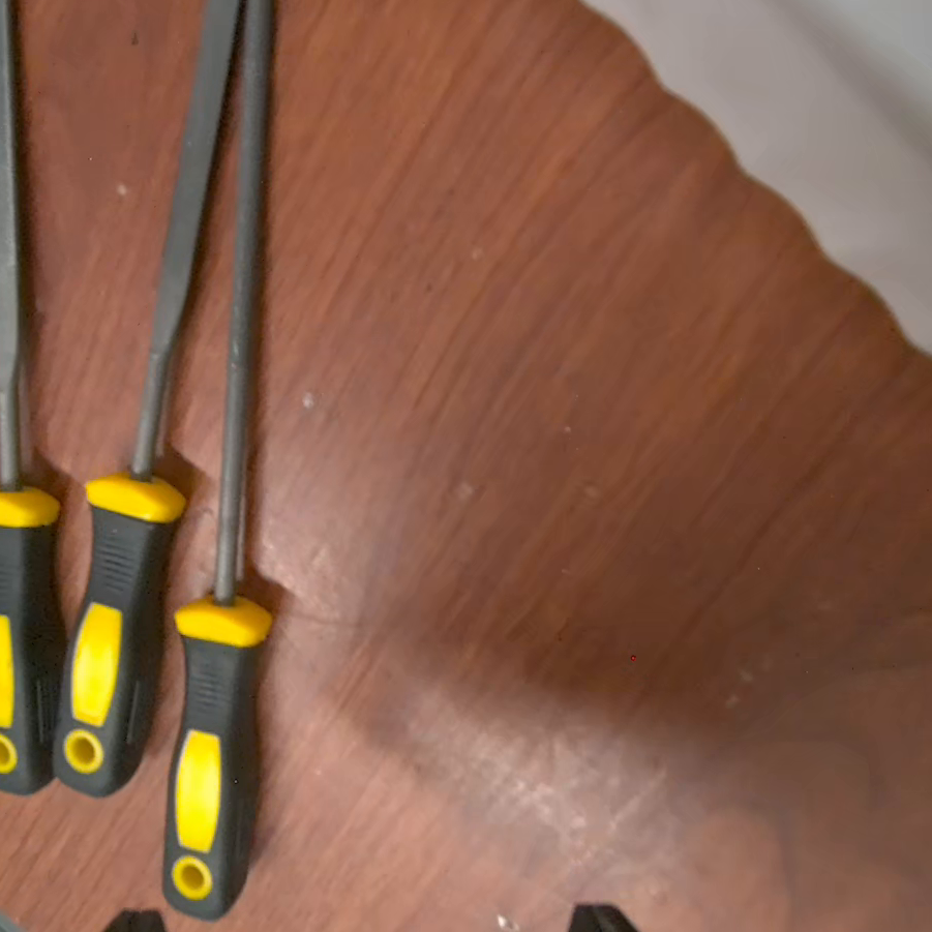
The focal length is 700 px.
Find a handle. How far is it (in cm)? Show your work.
Position in the image: (118, 634)
Opposite edges: (95, 796), (138, 480)
Span in pixels = sqrt((138 - 95)^2 + (796 - 480)^2) = 319 px
Real span: about 5.9 cm
Distance = focal length * real span / span in pixels = 700 * 5.9 / 319 = 12.9 cm
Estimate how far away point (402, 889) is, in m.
0.142
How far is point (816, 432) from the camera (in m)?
0.107
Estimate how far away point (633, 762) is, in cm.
12.5
